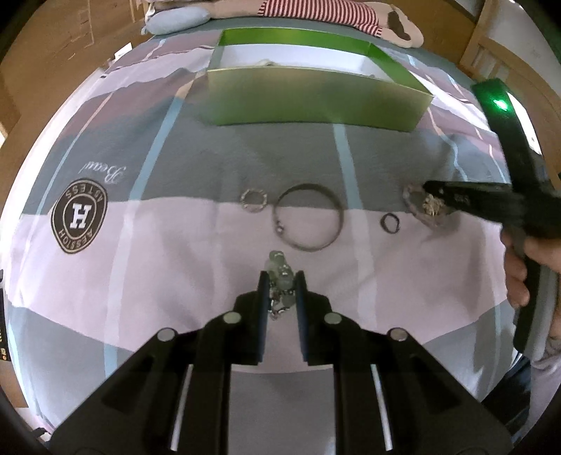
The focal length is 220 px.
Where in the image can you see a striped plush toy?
[315, 13]

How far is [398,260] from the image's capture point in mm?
165

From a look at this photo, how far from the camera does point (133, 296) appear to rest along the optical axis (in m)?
0.131

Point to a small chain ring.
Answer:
[252, 200]

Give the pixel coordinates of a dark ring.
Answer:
(389, 223)

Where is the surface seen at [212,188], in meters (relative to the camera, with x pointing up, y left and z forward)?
(0.029, 0.060, 0.180)

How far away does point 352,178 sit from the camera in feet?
0.656

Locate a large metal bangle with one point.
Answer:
(308, 186)

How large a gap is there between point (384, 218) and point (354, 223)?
3.2cm

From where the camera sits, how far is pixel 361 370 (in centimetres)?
4.9

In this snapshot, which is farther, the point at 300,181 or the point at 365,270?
the point at 300,181

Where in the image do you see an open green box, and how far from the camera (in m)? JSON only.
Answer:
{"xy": [309, 98], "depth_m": 0.198}

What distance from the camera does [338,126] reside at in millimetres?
234

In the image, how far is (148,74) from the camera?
28.6 centimetres

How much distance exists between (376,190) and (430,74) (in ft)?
2.133

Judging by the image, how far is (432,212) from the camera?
0.631ft

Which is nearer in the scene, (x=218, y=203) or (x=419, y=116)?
(x=218, y=203)

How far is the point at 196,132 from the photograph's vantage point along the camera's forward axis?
0.211 meters

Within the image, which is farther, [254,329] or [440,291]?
[440,291]

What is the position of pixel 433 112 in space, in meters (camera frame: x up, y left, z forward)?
(0.216, -0.298, 0.302)

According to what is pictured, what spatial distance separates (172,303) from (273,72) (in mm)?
213

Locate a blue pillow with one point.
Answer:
[178,21]

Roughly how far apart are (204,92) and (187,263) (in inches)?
9.12
